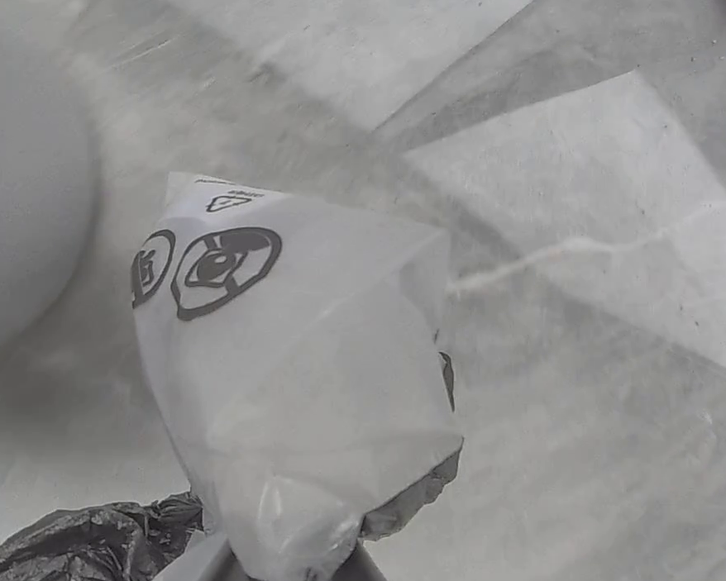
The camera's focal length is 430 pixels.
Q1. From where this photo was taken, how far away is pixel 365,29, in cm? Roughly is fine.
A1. I'd say 19 cm.

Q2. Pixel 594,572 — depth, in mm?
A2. Around 308 mm.

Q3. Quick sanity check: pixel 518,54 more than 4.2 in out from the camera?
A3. yes

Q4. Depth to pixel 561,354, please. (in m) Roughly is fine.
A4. 0.25 m from the camera.

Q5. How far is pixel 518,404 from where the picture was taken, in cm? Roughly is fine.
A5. Depth: 25 cm.

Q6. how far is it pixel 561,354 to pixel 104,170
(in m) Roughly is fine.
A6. Looks like 0.27 m.

